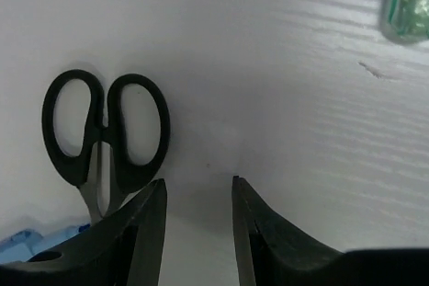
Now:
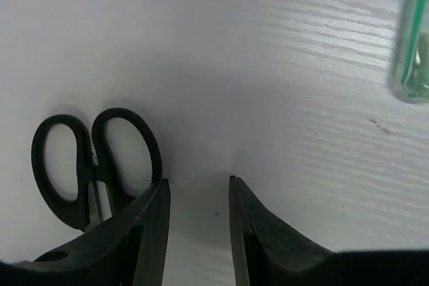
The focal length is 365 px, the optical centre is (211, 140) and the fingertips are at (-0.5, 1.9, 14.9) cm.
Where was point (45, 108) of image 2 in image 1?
[59, 64]
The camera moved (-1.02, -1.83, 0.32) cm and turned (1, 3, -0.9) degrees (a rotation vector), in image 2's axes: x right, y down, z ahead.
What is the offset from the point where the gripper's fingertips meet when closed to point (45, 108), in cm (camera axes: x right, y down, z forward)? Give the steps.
Match in image 1: (59, 64)
Lens distortion: small
Corrected for the turn = (59, 64) rotated by (-1, -3, 0.9) degrees = (38, 66)
Disparity in y = 66 - 108 = -42 px
Pixels from centre = 66 - 140 = -74 px
Depth = (focal length * move down - pixels from centre * move ahead) / disparity = (365 * (-1.83) - (-74) * 0.32) / (-42) = (-667.95 - (-23.68)) / (-42) = -644.27 / (-42) = 15.3 cm
Right of the camera = (x - centre x) * depth / focal length = (45 - 211) * 15.3 / 365 = -7.0 cm
Down from the camera = (y - centre y) * depth / focal length = (108 - 140) * 15.3 / 365 = -1.3 cm
From the fingertips = (right, down, depth) - fingertips = (-7.0, -1.3, 15.3) - (-0.5, 1.9, 14.9) = (-6.5, -3.2, 0.4) cm
Would the fingertips close on that exact spot? no
